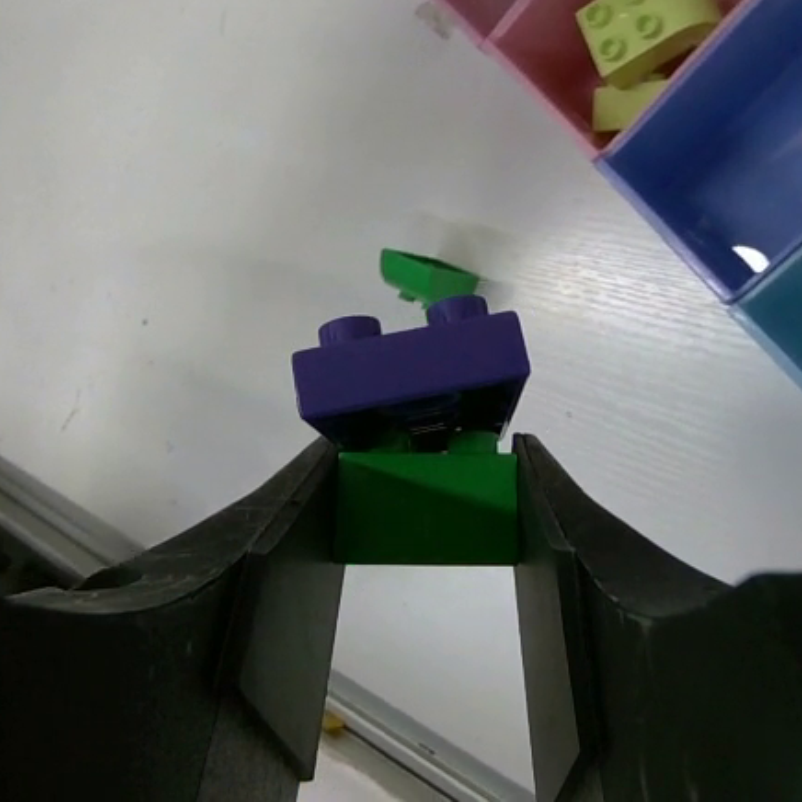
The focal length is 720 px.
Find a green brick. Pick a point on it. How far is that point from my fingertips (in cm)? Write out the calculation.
Where the fingertips would meet: pixel (431, 448), depth ≈ 14.9 cm
Green brick: pixel (425, 504), depth ≈ 12.3 cm
Forward = object depth - fingertip depth = 12.3 - 14.9 = -2.6 cm
Right of the fingertips ≈ 0.0 cm
Down from the fingertips ≈ 0.6 cm
Straight-line distance = √(forward² + right² + down²) = √((-2.6)² + 0.0² + 0.6²) = 2.7 cm
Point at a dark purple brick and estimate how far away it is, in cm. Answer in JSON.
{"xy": [411, 374], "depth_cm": 9.7}
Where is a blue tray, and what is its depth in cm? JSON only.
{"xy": [775, 48], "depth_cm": 28.1}
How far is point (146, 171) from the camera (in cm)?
52.9
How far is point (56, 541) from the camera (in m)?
0.58
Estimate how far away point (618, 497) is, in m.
0.34
